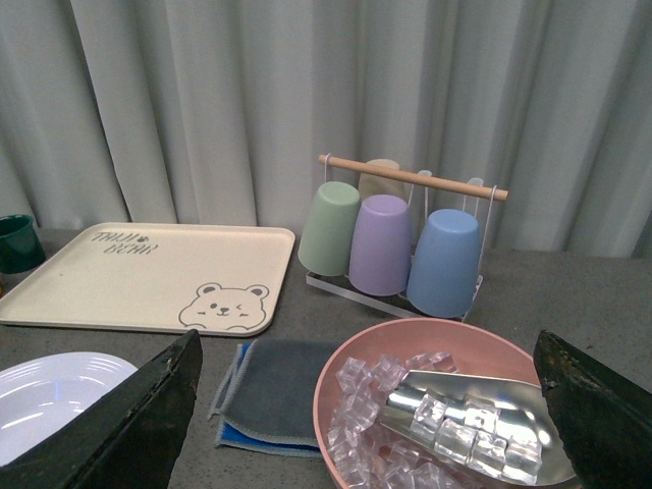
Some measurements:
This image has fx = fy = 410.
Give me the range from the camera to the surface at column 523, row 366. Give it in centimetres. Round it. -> 34
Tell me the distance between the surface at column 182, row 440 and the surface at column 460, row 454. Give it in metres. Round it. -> 0.26
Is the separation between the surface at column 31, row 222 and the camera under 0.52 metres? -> No
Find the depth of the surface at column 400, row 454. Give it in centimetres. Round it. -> 32
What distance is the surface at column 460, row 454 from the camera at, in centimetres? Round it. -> 29
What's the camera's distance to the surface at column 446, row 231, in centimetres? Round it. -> 42
